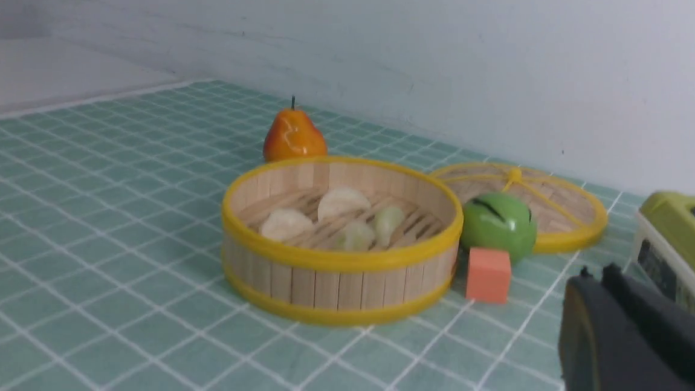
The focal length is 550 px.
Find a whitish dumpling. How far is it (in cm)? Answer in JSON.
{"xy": [342, 201], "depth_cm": 55.6}
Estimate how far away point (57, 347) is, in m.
0.40
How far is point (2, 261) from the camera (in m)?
0.49
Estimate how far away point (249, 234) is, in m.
0.44
